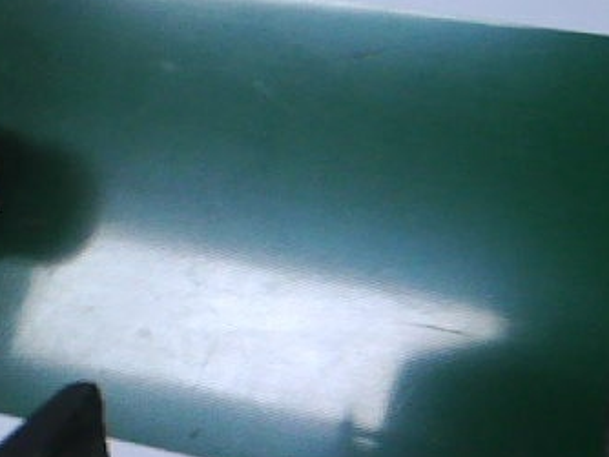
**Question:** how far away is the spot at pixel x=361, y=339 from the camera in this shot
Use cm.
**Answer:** Somewhere near 25 centimeters.

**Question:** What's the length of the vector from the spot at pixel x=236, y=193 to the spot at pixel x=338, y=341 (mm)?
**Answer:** Straight line: 53 millimeters.

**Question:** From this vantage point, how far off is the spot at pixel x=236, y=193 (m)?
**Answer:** 0.27 meters.

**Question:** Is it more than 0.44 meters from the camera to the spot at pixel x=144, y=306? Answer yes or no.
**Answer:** no

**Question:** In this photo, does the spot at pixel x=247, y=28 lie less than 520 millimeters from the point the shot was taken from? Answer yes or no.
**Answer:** yes

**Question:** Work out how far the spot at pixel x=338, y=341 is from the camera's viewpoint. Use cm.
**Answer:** 25 centimeters.

